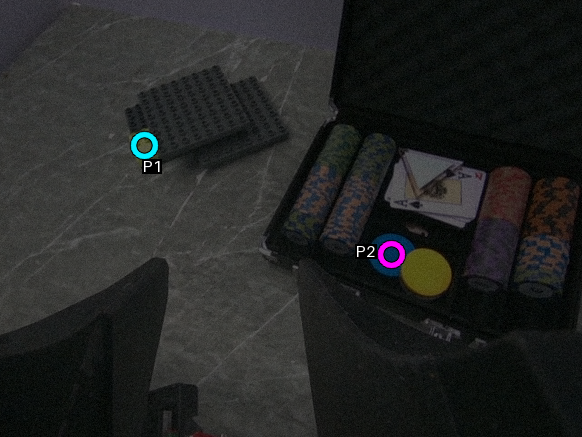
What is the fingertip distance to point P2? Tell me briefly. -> roughly 327 millimetres
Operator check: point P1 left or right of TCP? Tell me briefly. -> For point P1, it's left.
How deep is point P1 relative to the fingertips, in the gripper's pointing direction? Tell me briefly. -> 347 millimetres forward.
